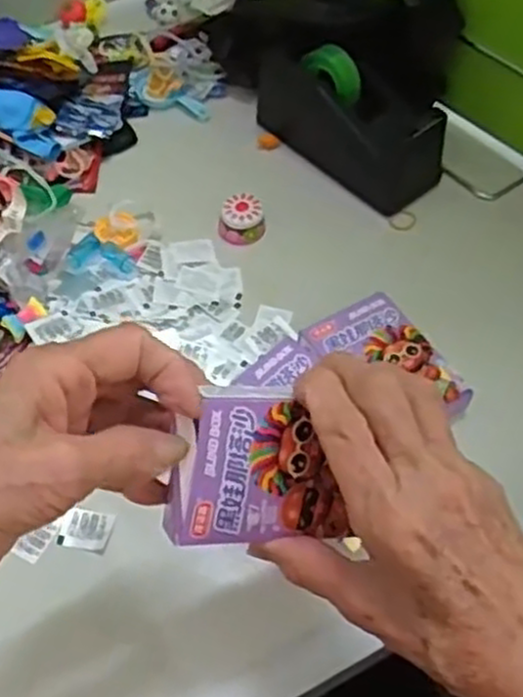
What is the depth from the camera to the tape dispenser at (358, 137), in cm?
57.8
